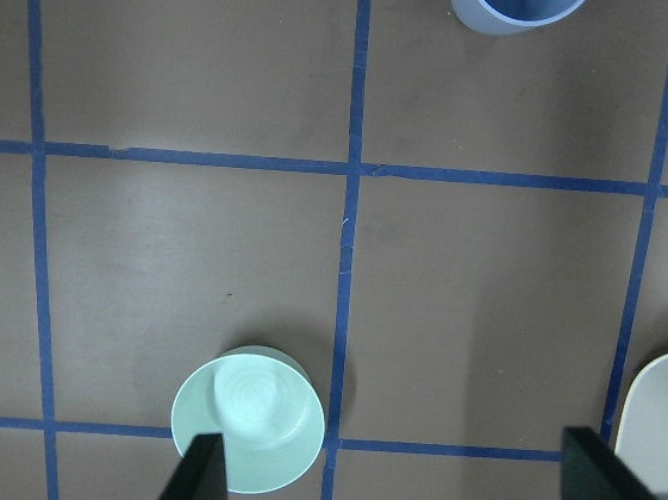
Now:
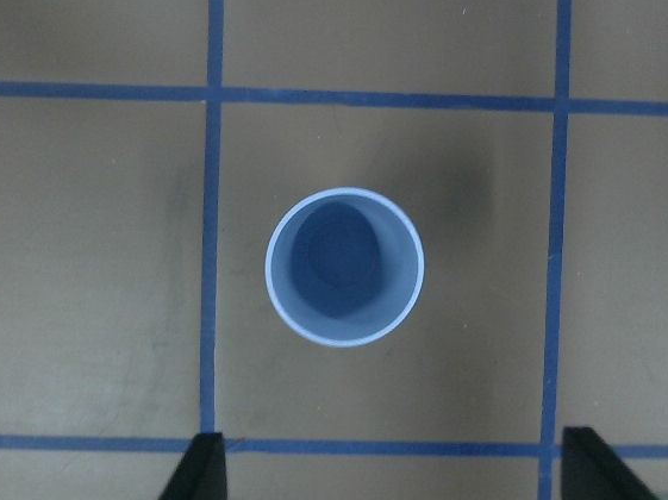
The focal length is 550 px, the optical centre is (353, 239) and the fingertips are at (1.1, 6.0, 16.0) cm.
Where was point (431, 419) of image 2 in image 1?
[553, 155]
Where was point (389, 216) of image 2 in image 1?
out of view
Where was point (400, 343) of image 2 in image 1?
[533, 84]
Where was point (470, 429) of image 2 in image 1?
[587, 166]
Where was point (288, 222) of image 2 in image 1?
out of view
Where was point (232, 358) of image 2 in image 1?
[380, 90]
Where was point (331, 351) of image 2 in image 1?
[469, 89]
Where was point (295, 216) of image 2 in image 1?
out of view
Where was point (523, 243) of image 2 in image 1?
out of view
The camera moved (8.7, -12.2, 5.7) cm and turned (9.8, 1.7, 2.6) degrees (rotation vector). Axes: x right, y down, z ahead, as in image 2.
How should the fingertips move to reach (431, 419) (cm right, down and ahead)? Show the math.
In image 1: (553, 155)
Lens distortion: small
With the camera's turn undone = (553, 155) rotated by (-9.8, -1.7, -2.6) degrees = (531, 242)
Shift in y = 242 − 419 = -177 px
Pixels from centre = 242 − 239 = 3 px
Depth = (focal length × move down − pixels from centre × move ahead) / shift = (550 × (-12.2) − 3 × 5.7) / (-177) = (-6710 − 17.1) / (-177) = -6727.1 / (-177) = 38.0 cm
Right of the camera = (x − centre x) × depth / focal length = (431 − 353) × 38.0 / 550 = 5.4 cm
Down from the camera = (y − centre y) × depth / focal length = (419 − 239) × 38.0 / 550 = 12.4 cm
Offset = (right, down, depth) − fingertips = (5.4, 12.4, 38.0) − (1.1, 6.0, 16.0) = (4.3, 6.4, 22.0) cm
Is that point where the fingertips would close? no
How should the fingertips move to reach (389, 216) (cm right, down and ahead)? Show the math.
In image 1: out of view, so can't triangulate
Depth by eye ≈ 29.2 cm
Right of the camera = (x − centre x) × depth / focal length = (389 − 353) × 29.2 / 550 = 1.9 cm
Down from the camera = (y − centre y) × depth / focal length = (216 − 239) × 29.2 / 550 = -1.2 cm
Offset = (right, down, depth) − fingertips = (1.9, -1.2, 29.2) − (1.1, 6.0, 16.0) = (0.8, -7.2, 13.2) cm
Is that point where the fingertips would close? no
